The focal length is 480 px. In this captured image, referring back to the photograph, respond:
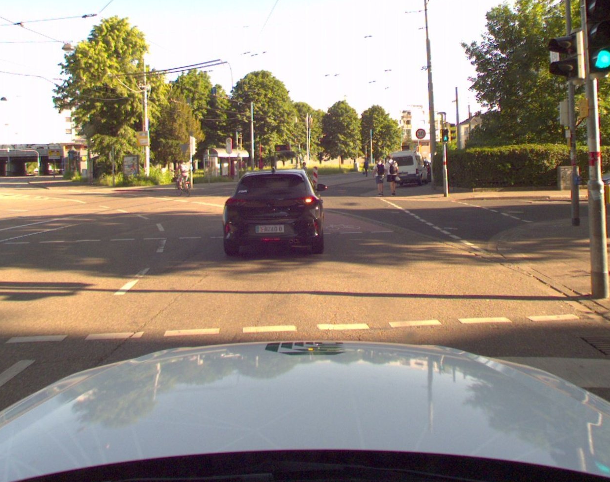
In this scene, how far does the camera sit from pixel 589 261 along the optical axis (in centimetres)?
701

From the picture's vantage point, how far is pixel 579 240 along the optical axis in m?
8.76

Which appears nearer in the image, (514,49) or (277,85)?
(514,49)

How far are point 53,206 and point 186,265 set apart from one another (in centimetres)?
1488

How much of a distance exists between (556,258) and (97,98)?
140 feet

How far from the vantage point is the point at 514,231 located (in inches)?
404

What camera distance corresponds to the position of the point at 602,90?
2192 cm

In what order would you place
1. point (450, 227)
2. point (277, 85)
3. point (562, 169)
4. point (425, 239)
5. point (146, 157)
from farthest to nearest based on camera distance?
point (277, 85)
point (146, 157)
point (562, 169)
point (450, 227)
point (425, 239)

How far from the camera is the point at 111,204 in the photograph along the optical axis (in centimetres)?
1957

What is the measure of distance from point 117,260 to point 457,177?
1822cm

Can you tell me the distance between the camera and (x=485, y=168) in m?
21.4

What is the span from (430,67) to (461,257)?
20.4 meters

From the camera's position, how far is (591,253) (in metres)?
7.63

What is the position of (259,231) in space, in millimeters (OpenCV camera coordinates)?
(-712, -165, 7474)

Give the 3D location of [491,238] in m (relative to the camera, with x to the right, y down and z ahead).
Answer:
(3.62, -0.07, 9.44)

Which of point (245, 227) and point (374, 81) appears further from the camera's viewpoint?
point (374, 81)

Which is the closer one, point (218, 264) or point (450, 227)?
point (218, 264)

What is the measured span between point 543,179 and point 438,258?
16.5 m

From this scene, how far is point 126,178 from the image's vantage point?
3973 centimetres

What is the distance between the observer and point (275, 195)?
746 cm

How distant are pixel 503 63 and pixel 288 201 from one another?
23272 millimetres

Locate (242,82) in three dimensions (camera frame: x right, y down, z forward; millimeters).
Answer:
(-7809, -19370, 56866)

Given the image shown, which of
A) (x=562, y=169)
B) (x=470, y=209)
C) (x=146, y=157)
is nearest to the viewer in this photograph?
(x=470, y=209)
